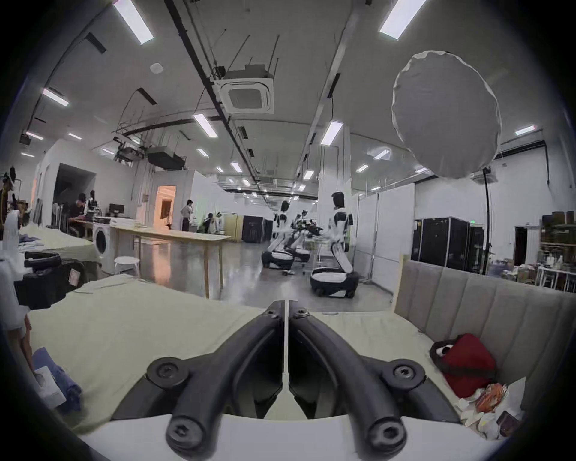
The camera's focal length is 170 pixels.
| deeper of the point at [192, 164] and the point at [289, 159] | The point at [289, 159] |
| deeper of the point at [339, 155] and the point at [390, 193] | The point at [339, 155] |
| deeper of the point at [397, 242] and the point at [297, 249] | The point at [297, 249] |
| depth to the point at [143, 166] | 5.31 metres |
